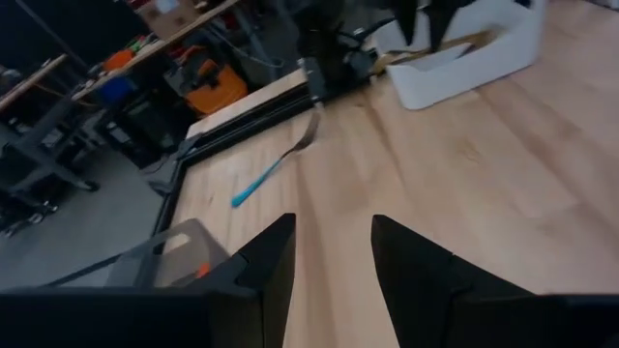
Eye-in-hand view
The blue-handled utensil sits 42.8 cm from the gripper's fingertips.
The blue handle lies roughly 41.2 cm from the fingertips.
